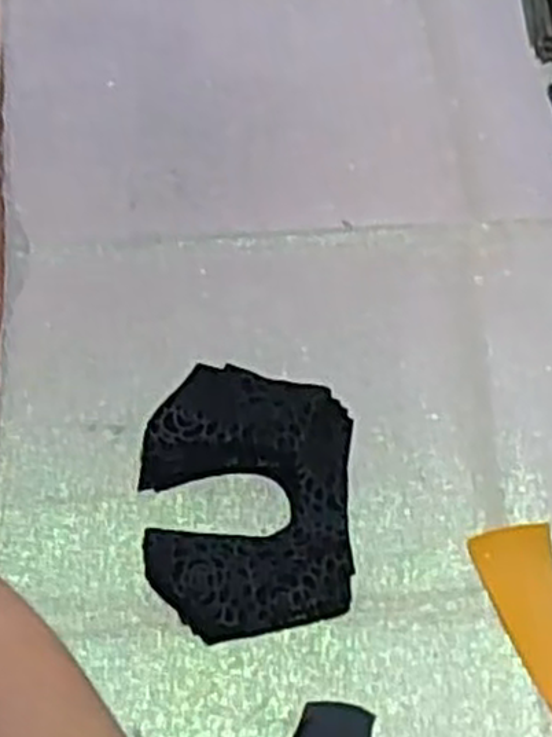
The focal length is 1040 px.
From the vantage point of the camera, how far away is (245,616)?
596 millimetres

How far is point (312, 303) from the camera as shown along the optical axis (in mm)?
713

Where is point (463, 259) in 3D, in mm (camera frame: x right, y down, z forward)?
(130, -74, 751)

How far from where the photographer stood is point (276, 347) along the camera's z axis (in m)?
0.691

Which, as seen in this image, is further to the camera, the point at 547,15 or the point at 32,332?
the point at 547,15

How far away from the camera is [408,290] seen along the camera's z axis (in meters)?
0.732

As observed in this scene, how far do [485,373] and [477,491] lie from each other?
0.274 feet

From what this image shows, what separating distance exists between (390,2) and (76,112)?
26.1 cm

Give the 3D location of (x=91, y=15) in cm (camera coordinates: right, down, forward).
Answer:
(-14.6, -27.4, 83.3)

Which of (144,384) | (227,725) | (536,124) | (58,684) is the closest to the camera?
(58,684)

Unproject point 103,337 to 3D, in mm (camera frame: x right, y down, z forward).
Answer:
(-114, -20, 683)

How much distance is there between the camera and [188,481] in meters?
0.650

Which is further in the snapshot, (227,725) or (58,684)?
(227,725)

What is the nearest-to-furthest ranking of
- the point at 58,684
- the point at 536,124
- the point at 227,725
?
the point at 58,684 < the point at 227,725 < the point at 536,124

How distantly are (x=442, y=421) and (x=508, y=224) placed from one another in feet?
0.550

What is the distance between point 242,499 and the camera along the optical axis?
0.656 metres

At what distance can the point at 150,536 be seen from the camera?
61.8 centimetres

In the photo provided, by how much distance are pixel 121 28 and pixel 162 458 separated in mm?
374

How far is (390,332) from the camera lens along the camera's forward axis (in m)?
0.709

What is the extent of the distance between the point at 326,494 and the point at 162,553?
0.343 ft

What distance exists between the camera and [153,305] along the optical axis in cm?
70.2

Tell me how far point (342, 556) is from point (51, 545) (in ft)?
0.591

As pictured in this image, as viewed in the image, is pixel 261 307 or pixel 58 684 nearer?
pixel 58 684
